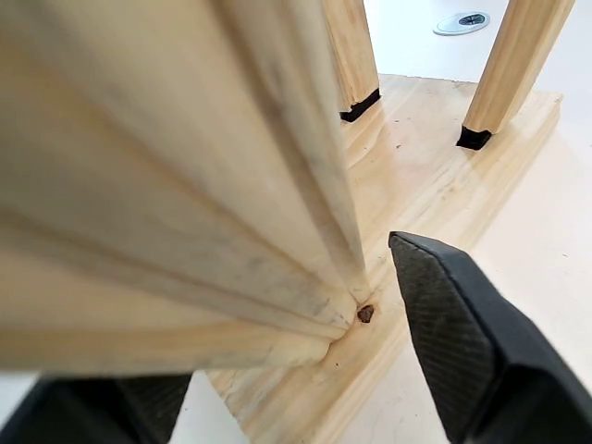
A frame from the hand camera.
Of the surface at (491, 150) and the surface at (376, 73), the camera is farther from the surface at (376, 73).
The estimated depth of the surface at (436, 160) from the camera is 18.1 cm.
From the look of it, the board at (416, 177) is 17.5 cm from the camera.
The surface at (551, 269) sits 13.3 cm from the camera.
The depth of the surface at (369, 154) is 20.2 cm.
